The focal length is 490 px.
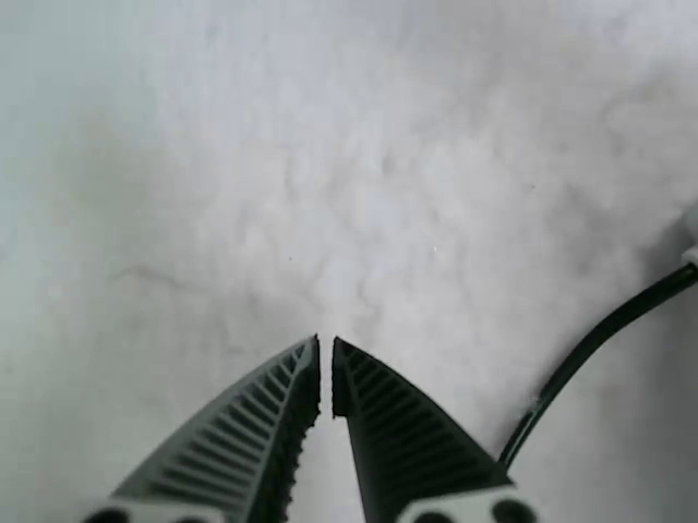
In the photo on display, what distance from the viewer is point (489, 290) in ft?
0.499

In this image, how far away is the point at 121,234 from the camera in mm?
178

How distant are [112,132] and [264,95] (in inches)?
2.34

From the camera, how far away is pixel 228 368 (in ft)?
0.545

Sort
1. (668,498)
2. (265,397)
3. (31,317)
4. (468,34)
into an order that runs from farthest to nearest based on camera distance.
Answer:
(31,317) → (468,34) → (668,498) → (265,397)

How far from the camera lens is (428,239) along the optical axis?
15.7 centimetres

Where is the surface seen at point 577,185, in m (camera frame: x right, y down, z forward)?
(0.069, -0.023, 0.149)

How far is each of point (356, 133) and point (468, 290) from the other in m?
0.063

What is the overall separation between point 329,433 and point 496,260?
0.248 feet

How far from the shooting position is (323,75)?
168mm

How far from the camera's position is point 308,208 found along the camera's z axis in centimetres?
16.5

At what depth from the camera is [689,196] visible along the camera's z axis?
14.3 centimetres

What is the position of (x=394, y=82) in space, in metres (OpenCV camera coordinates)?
(0.015, -0.059, 0.163)

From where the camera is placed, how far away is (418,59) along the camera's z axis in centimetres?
16.2

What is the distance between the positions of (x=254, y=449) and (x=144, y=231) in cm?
11.4

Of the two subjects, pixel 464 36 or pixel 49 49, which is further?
pixel 49 49

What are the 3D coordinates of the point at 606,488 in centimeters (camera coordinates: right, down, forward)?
(7.4, 6.5, 14.1)

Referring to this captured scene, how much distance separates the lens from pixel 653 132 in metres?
0.146

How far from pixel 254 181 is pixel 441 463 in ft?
0.378

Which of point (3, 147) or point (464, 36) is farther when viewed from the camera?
point (3, 147)

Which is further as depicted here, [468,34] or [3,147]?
[3,147]

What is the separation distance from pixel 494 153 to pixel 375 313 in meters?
0.063

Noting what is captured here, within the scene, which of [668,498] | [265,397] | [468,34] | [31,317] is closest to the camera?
[265,397]
